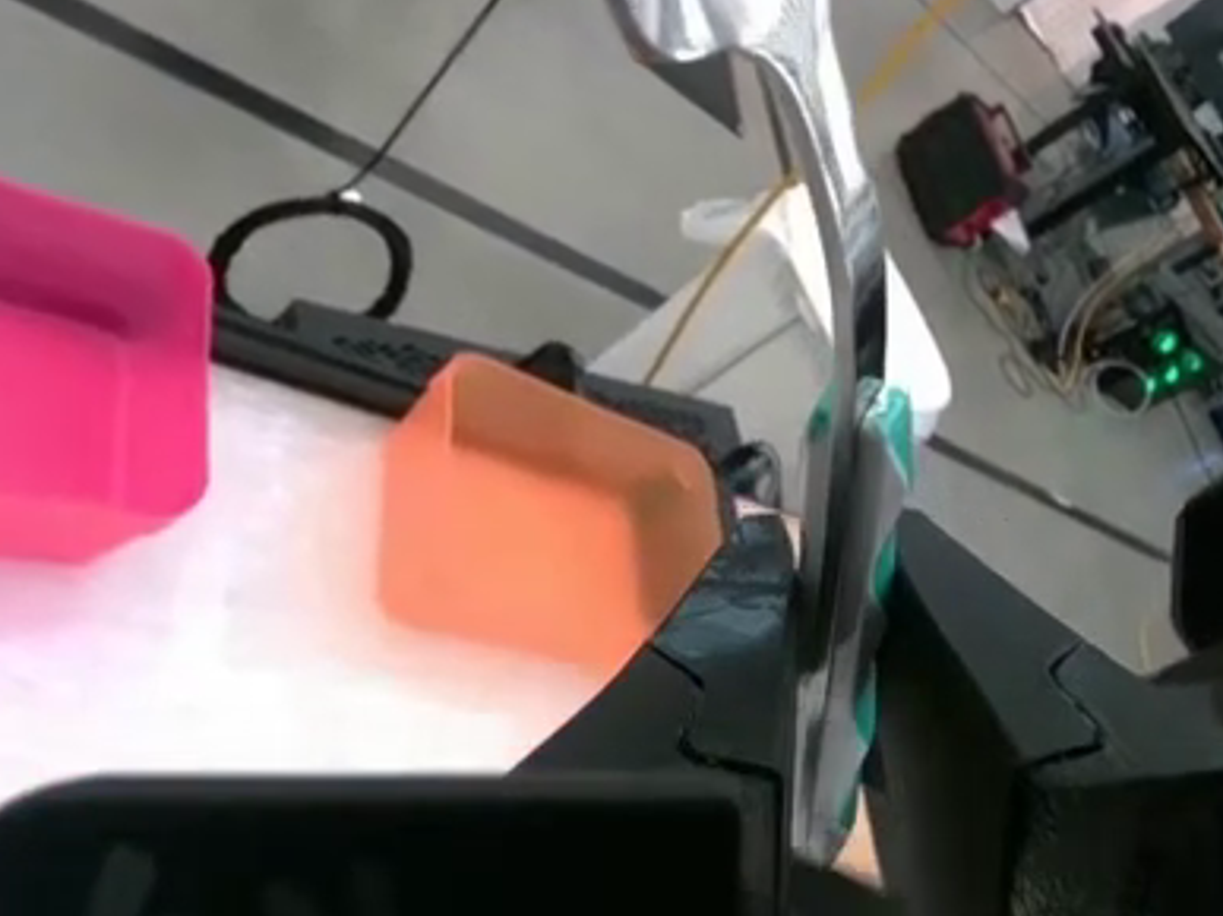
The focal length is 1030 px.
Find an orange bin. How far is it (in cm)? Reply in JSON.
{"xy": [554, 535], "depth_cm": 58.5}
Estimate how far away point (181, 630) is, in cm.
41.1
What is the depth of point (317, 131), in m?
1.869
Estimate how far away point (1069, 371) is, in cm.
446.9
